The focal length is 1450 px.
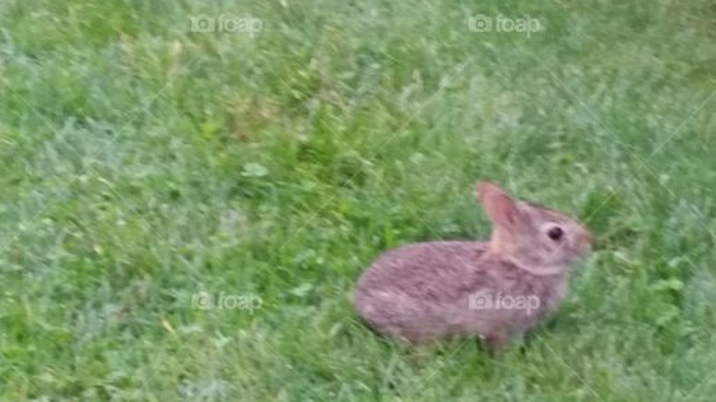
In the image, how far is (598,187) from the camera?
4425 mm

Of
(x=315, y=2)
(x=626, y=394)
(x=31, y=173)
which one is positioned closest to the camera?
(x=626, y=394)

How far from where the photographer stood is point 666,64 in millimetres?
5143

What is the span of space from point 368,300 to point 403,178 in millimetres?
699

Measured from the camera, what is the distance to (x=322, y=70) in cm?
487

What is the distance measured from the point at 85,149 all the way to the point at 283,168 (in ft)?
2.00

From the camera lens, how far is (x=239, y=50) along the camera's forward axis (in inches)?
194

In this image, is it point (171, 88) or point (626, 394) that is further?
point (171, 88)

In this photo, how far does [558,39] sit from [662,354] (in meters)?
1.74

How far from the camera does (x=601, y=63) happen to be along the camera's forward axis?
5101 mm

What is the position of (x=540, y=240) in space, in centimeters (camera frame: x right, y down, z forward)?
(49, 11, 385)

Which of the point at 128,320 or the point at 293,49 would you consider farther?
the point at 293,49

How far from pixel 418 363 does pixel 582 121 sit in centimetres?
134

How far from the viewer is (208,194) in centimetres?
433

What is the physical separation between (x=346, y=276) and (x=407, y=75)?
1.11 metres

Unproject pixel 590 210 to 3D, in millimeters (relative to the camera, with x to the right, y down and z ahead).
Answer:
(701, 26, 4351)

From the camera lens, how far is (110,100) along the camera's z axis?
4.70 metres

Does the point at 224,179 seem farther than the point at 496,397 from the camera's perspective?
Yes

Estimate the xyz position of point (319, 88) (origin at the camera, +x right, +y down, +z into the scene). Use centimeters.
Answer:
(-12, -37, 482)

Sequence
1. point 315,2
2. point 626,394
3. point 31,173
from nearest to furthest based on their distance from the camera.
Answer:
point 626,394 → point 31,173 → point 315,2

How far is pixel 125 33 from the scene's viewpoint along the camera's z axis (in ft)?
16.6

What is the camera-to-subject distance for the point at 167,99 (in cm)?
472

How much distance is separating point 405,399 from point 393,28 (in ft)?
6.28
